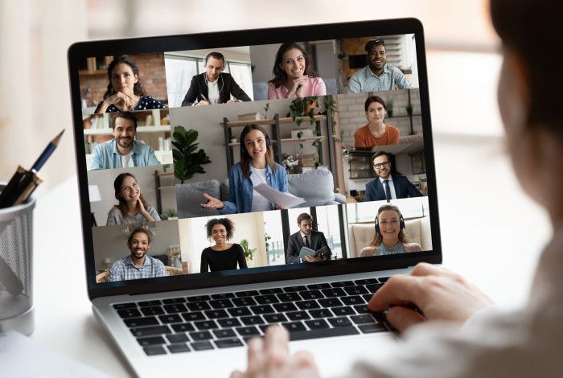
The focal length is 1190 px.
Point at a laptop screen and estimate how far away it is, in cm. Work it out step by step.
Location: (252, 155)
Edge pixels: (79, 168), (429, 142)
Apparent span = sqrt((429 - 79)**2 + (168 - 142)**2) = 351 px
Real span ~ 30.6 cm
Depth = focal length * real span / apparent span = 1190 * 30.6 / 351 = 103.7 cm
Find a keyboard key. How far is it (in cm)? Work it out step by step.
Location: (322, 333)
Edge pixels: (289, 336), (356, 330)
Apparent span = sqrt((356 - 289)**2 + (336 - 330)**2) = 67 px
Real span ~ 5.2 cm
Depth = focal length * real span / apparent span = 1190 * 5.2 / 67 = 92.4 cm
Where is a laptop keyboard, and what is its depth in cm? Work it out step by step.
Location: (251, 316)
Edge pixels: (128, 326), (381, 316)
Apparent span = sqrt((381 - 128)**2 + (326 - 316)**2) = 253 px
Real span ~ 20.3 cm
Depth = focal length * real span / apparent span = 1190 * 20.3 / 253 = 95.5 cm
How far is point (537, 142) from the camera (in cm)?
68.3
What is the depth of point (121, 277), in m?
1.018
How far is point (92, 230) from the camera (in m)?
1.021
